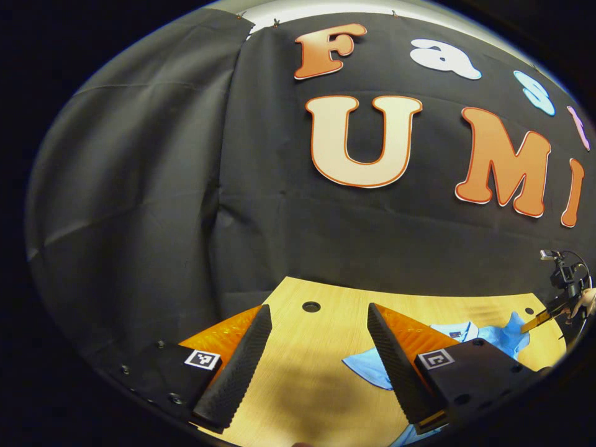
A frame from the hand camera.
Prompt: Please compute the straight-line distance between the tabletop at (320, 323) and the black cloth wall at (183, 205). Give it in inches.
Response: 21.4

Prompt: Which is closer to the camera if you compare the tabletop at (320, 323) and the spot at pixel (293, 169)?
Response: tabletop at (320, 323)

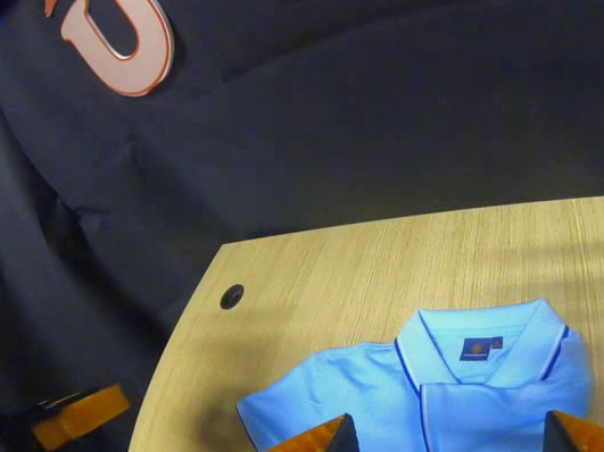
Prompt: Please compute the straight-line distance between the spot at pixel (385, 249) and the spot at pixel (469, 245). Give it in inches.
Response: 4.9

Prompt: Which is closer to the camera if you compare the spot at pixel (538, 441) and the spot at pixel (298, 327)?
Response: spot at pixel (538, 441)

